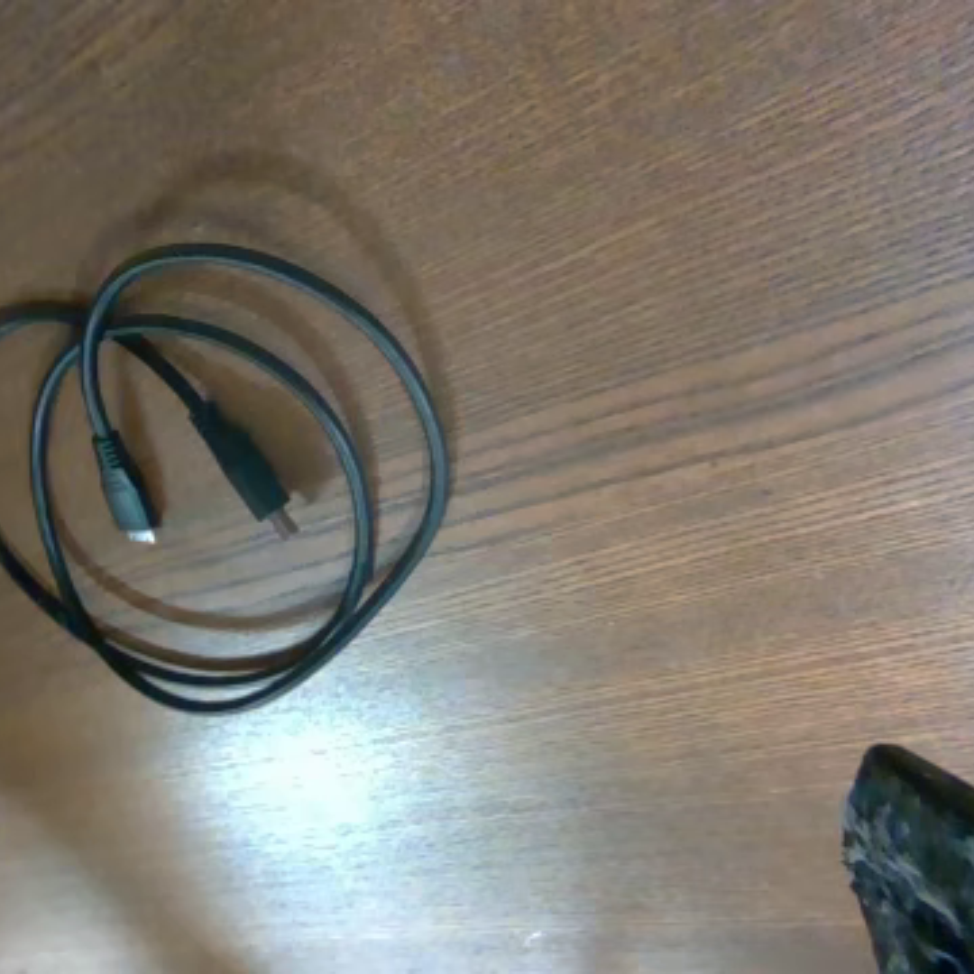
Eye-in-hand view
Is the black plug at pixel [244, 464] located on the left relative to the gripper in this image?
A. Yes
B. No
A

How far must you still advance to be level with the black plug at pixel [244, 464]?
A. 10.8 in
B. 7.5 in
B

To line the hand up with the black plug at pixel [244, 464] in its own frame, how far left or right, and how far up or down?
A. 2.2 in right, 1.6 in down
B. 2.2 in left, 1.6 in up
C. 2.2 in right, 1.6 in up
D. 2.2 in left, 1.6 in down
D

